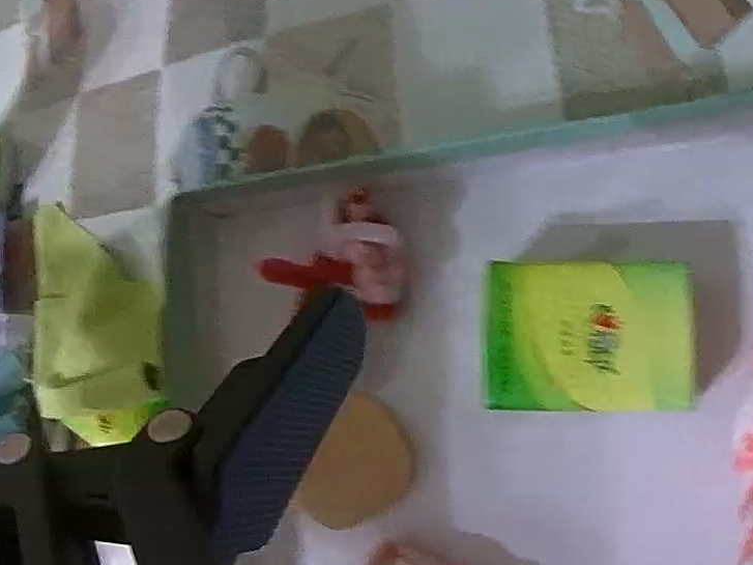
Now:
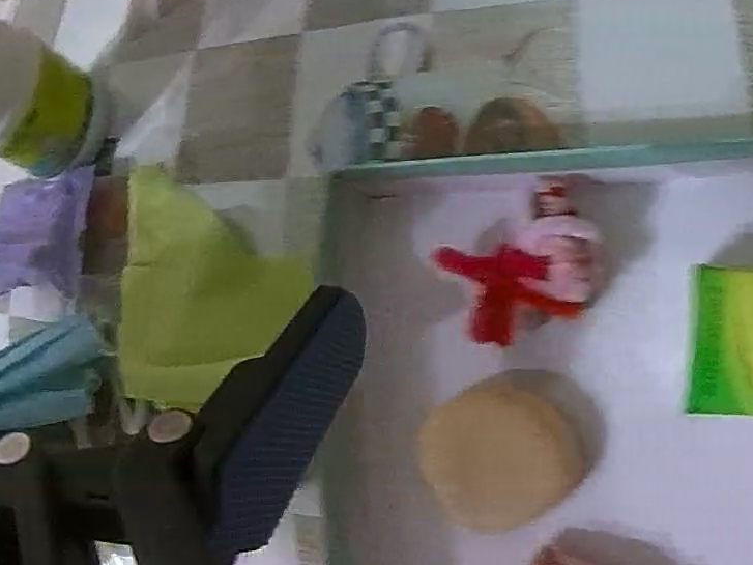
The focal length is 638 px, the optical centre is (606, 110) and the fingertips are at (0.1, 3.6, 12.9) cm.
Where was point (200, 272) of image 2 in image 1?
[92, 299]
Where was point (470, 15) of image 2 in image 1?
[298, 32]
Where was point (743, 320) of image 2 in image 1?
[533, 316]
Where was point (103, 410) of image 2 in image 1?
[34, 430]
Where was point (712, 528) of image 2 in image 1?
[535, 523]
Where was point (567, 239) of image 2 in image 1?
[364, 244]
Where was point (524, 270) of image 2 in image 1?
[334, 276]
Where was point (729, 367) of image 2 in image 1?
[524, 363]
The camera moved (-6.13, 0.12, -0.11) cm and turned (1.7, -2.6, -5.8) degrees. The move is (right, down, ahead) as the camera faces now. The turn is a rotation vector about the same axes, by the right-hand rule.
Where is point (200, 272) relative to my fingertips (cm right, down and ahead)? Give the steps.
Same point in image 1: (92, 299)
Lens distortion: too large to triangulate
Depth by eye ~ 20.2 cm
Right of the camera ~ -15.5 cm
Down from the camera ~ 6.2 cm
Offset = (right, down, depth) - fingertips = (-15.5, 6.2, 20.2) - (0.1, 3.6, 12.9) = (-15.6, 2.6, 7.3) cm
Between the fingers? no
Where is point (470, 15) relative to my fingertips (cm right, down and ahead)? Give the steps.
Same point in image 1: (298, 32)
Lens distortion: too large to triangulate
Depth by eye ~ 25.8 cm
Right of the camera = (x - centre x) * depth / focal length = (470 - 606) * 25.8 / 638 = -5.5 cm
Down from the camera = (y - centre y) * depth / focal length = (15 - 110) * 25.8 / 638 = -3.8 cm
Offset = (right, down, depth) - fingertips = (-5.5, -3.8, 25.8) - (0.1, 3.6, 12.9) = (-5.6, -7.4, 12.9) cm
Between the fingers? no
